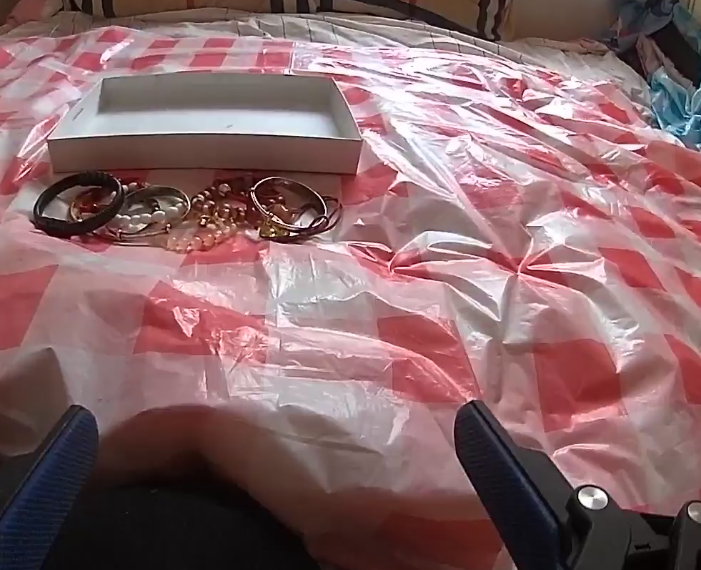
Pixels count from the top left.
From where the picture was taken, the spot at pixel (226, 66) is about 63.1 centimeters away.
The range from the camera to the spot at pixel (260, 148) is 36.7 centimeters.
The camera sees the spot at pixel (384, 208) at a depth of 35.8 centimeters.
